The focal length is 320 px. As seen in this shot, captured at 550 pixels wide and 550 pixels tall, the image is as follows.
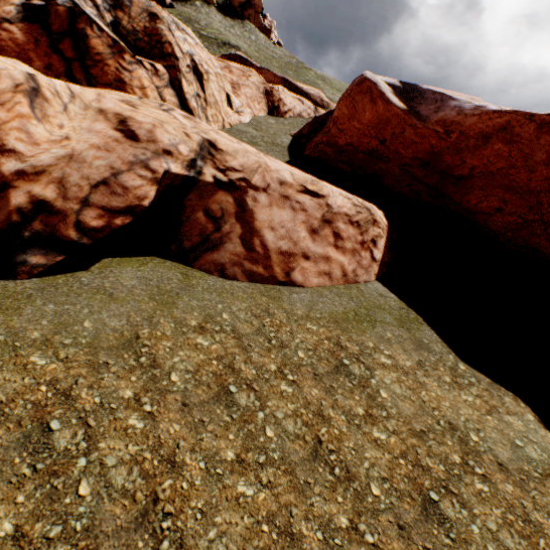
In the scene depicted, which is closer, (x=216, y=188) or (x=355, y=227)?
(x=216, y=188)

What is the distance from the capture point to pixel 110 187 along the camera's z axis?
319 inches

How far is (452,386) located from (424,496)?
10.4 ft

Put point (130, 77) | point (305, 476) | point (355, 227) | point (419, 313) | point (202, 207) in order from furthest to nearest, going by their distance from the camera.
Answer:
point (130, 77), point (355, 227), point (419, 313), point (202, 207), point (305, 476)

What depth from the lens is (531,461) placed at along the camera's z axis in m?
7.12

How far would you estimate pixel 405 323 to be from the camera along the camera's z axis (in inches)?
391

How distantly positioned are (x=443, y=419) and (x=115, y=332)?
7.59 m

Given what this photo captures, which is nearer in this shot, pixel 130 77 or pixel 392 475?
pixel 392 475

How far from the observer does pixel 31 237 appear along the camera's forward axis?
7187mm

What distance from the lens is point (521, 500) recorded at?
6395 mm

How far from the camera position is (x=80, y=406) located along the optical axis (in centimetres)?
570

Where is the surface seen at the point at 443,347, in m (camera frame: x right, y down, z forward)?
(5.02, 2.12, 9.48)

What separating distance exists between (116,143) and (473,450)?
11.0m

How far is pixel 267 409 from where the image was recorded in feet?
21.9

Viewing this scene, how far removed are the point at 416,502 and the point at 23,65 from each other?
63.6 ft

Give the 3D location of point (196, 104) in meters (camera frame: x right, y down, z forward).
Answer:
(-4.69, -10.37, 19.29)

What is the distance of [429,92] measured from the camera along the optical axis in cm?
1621

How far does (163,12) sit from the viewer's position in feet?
60.9

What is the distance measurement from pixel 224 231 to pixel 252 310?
2639 mm

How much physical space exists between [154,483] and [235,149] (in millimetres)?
9134

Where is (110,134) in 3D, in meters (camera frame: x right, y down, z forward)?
(-4.12, -3.55, 8.11)

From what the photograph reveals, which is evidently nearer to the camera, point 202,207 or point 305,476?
point 305,476

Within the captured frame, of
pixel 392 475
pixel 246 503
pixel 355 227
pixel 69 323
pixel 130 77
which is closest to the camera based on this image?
pixel 246 503
